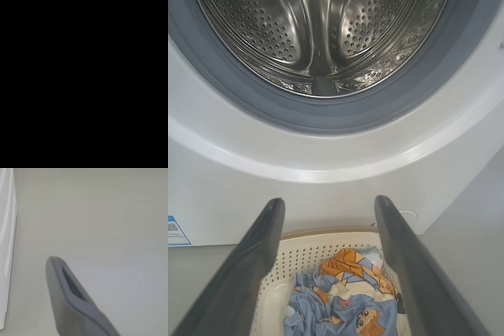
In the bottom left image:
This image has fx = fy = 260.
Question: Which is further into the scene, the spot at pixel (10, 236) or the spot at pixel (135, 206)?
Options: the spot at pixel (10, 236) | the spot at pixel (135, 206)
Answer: the spot at pixel (135, 206)

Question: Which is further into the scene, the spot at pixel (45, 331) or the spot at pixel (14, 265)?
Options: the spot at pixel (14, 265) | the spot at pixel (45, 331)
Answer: the spot at pixel (14, 265)

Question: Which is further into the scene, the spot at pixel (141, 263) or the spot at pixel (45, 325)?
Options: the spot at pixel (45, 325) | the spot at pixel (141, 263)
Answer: the spot at pixel (141, 263)

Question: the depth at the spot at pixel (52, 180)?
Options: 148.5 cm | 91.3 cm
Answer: 91.3 cm

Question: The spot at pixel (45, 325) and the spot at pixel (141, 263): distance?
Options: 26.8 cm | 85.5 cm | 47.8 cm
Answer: 26.8 cm

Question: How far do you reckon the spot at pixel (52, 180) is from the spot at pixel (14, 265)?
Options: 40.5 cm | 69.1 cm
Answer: 40.5 cm

